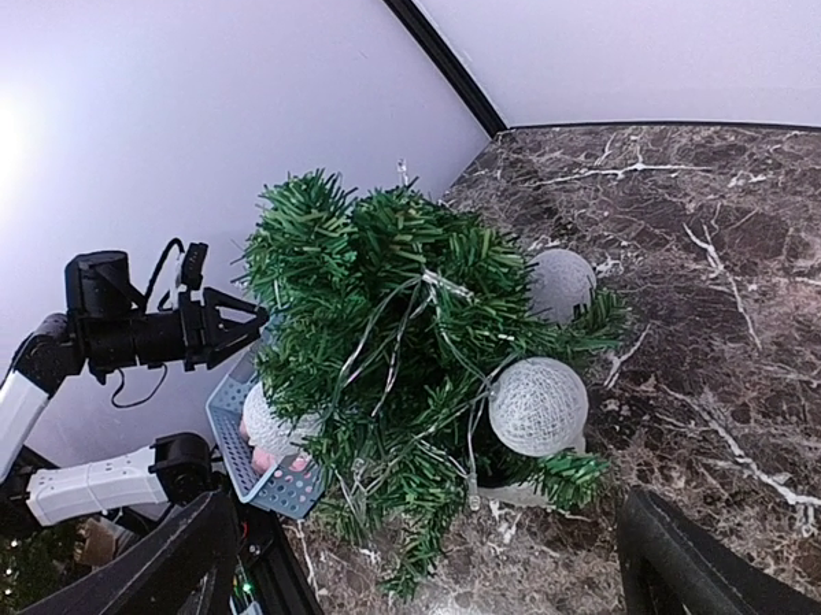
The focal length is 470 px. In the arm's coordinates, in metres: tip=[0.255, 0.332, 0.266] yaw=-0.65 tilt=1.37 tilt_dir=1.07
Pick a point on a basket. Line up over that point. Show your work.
Basket: at (288, 491)
Going straight down, the gripper lands: below the picture
Error right in the picture ≈ -0.340 m
Error up in the picture ≈ 0.179 m
Picture right, in the arm's axes = (cos(yaw), sin(yaw)) = (cos(-0.65), sin(-0.65)) = (0.796, -0.605)
Picture up, in the arm's axes = (-sin(yaw), cos(yaw)) = (0.605, 0.796)
Move = error right × picture right + error up × picture up = -0.340 × (0.796, -0.605) + 0.179 × (0.605, 0.796) = (-0.162, 0.348) m
Target = tip + move = (0.255, 0.332) + (-0.162, 0.348) = (0.093, 0.680) m
Distance to move = √((-0.162)² + 0.348²) = 0.384 m
Already lined up (within 0.02 m)? 0.384 ≥ 0.02, so no
